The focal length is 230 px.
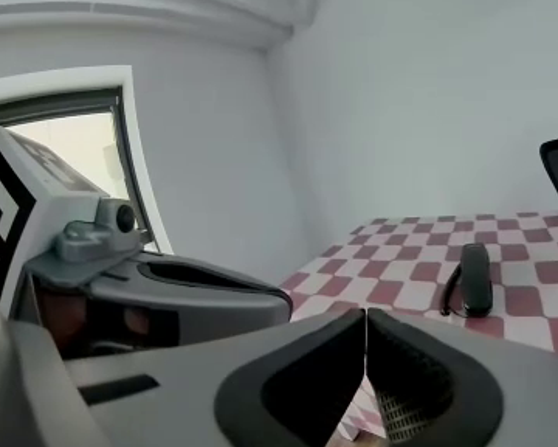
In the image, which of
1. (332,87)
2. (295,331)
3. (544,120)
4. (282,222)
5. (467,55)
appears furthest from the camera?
(282,222)

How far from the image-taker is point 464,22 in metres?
0.661

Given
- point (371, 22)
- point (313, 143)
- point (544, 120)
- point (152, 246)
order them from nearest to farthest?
point (544, 120) < point (371, 22) < point (152, 246) < point (313, 143)

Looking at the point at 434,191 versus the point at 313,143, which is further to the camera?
the point at 313,143

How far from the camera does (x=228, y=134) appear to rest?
1.544 metres

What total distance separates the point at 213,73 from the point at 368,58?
1.012 meters

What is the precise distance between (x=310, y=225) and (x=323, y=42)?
138.7 cm

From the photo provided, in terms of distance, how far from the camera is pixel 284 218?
73.19 inches

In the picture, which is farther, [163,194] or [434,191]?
[163,194]

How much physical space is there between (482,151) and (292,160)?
1365 millimetres

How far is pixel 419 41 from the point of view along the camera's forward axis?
87.0 cm

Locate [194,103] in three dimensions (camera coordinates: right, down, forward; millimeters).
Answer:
(-553, -702, 1379)

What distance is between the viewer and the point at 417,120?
1051mm

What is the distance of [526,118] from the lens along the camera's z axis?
0.628 meters

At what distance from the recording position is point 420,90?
975 mm

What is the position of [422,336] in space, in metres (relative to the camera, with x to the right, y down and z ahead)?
(0.047, 0.042, 0.070)

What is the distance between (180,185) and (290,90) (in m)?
1.016

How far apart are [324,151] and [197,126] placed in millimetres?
842

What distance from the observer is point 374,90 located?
3.838 feet

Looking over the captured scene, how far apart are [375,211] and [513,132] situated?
0.972 m

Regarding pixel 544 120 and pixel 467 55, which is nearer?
pixel 544 120

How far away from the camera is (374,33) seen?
1029 mm

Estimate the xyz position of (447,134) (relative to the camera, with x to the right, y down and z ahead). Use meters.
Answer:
(0.867, -0.473, 0.958)
